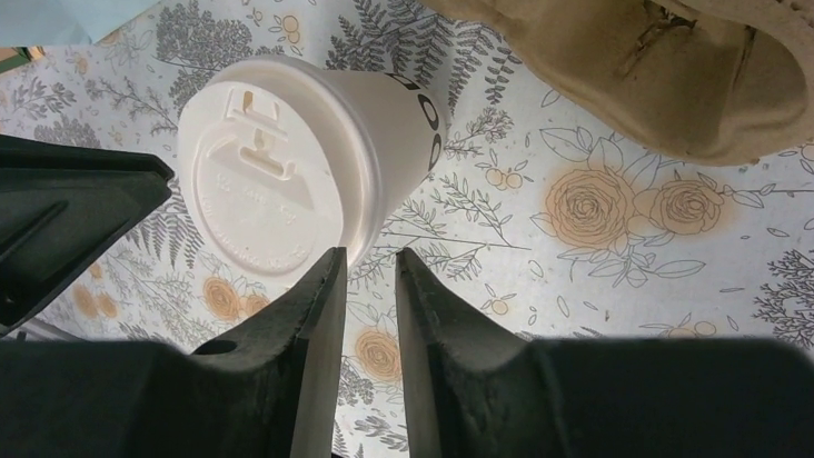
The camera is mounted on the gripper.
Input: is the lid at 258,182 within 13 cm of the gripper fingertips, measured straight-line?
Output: Yes.
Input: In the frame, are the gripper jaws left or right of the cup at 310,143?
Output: right
